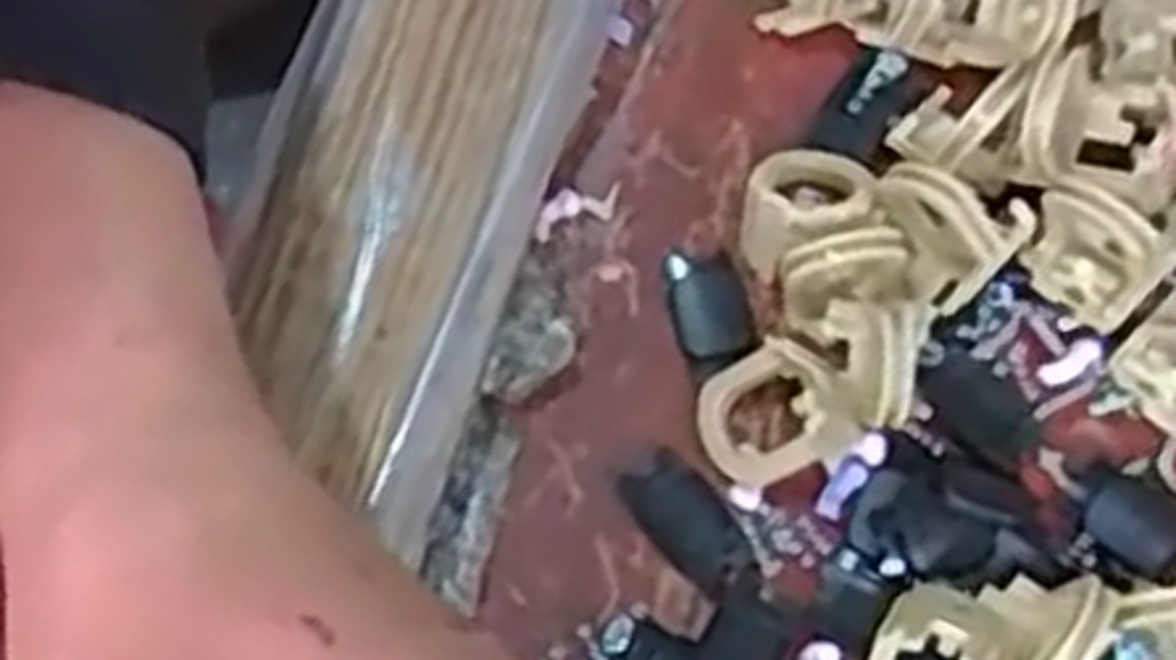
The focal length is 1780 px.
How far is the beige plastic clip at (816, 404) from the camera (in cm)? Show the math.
Opposite edges: (721, 476), (910, 350)
Real size ≈ 3.9 cm
Apparent size = √((910 - 721)² + (476 - 350)²) = 227 px
Depth = focal length · real size / apparent size = 1780 · 3.9 / 227 = 30.6 cm
